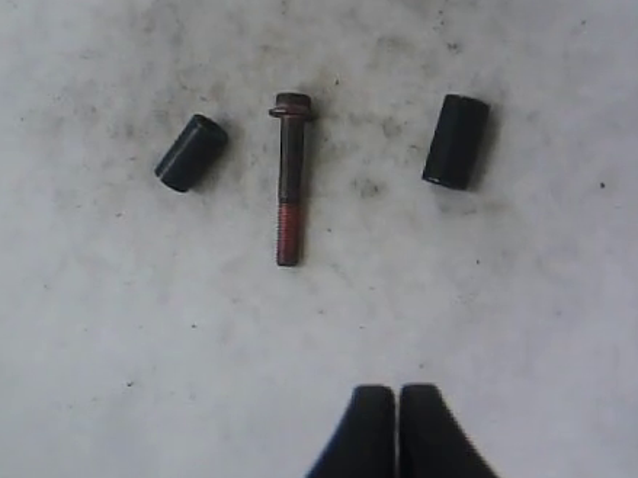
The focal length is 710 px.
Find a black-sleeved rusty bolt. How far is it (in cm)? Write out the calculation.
Pixel: (294, 106)
Endpoints: (291, 93), (291, 265)
Span in pixels = 265 − 93 = 172 px
Actual span ≈ 7.3 cm
Distance = focal length × actual span / span in pixels = 710 × 7.3 / 172 = 30.1 cm
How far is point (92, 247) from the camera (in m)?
0.37
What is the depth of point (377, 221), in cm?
29.3
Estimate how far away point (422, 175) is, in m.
0.28
